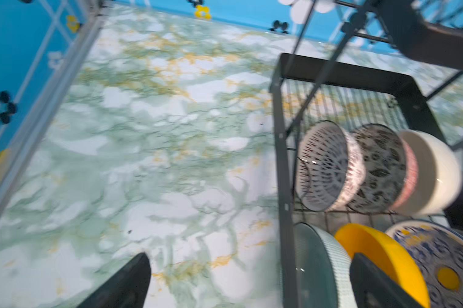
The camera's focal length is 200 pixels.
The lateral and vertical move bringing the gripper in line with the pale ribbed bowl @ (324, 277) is 8 cm to the right and 11 cm down.
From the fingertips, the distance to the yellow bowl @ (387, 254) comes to 18 cm.
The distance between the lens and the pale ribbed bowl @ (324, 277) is 20 cm.
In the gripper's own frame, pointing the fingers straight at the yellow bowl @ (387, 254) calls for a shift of 14 cm to the right and 9 cm down.
